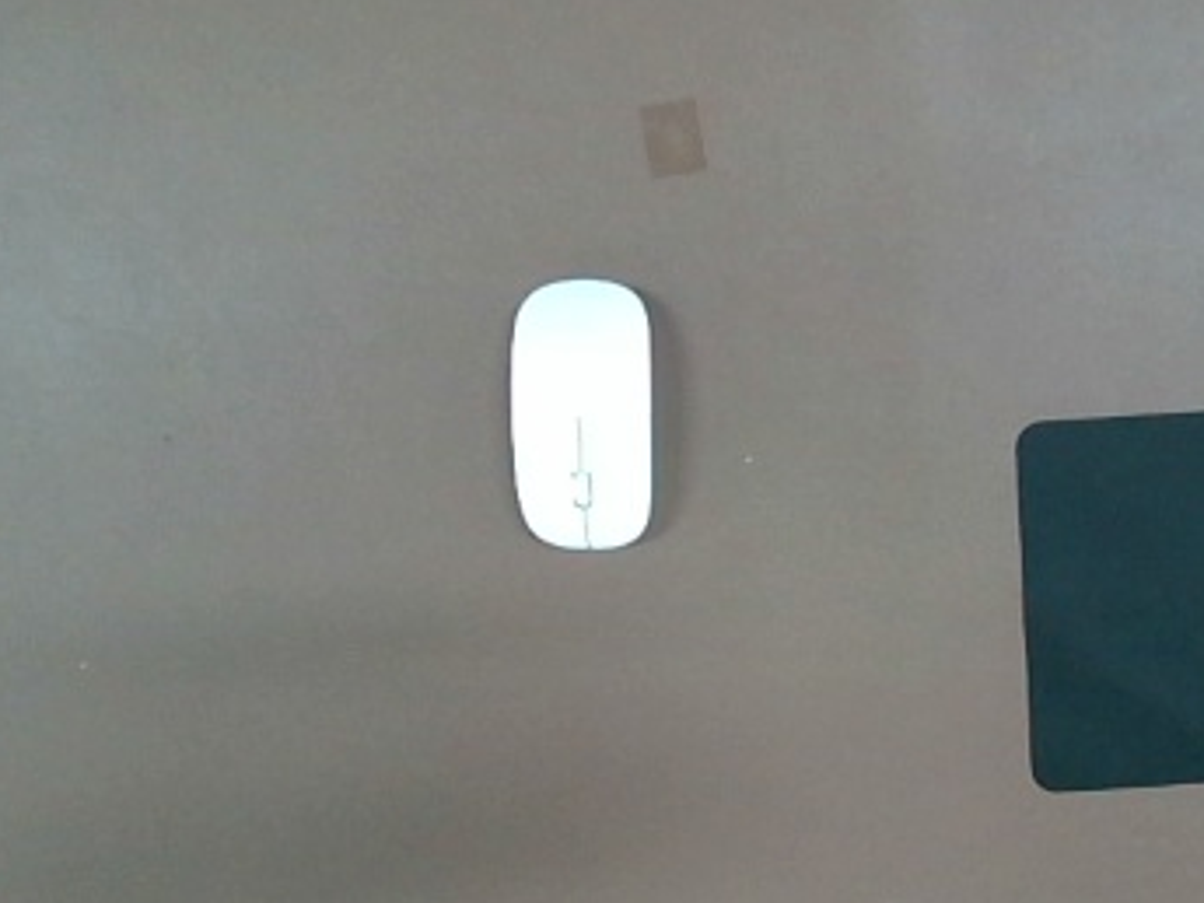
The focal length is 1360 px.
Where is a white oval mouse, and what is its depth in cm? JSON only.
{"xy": [579, 386], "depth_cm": 56.7}
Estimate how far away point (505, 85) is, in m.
0.558
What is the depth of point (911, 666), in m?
0.590
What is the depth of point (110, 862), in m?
0.609
